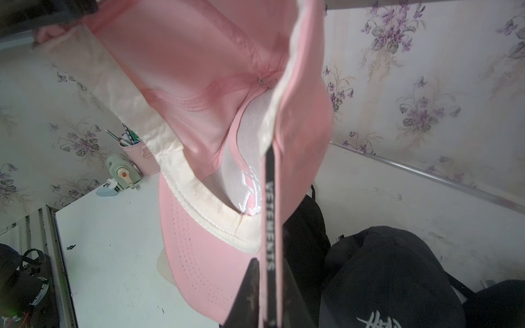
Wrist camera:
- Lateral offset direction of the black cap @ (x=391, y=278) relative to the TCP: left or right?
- Right.
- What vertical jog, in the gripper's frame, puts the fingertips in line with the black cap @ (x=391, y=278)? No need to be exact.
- Down: 6 inches.
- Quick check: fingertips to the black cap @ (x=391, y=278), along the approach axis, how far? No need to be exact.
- Around 4 inches.
